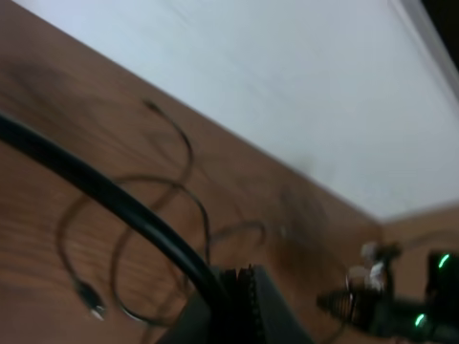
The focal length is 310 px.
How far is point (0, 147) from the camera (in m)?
0.346
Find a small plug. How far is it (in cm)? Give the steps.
Pixel: (84, 290)
Opposite edges: (78, 281), (102, 314)
Apparent size = sqrt((102 - 78)^2 + (314 - 281)^2) = 41 px
Physical size: about 4.9 cm
Depth = focal length * physical size / apparent size = 310 * 4.9 / 41 = 37.0 cm
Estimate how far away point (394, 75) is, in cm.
51.4
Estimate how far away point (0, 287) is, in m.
0.307
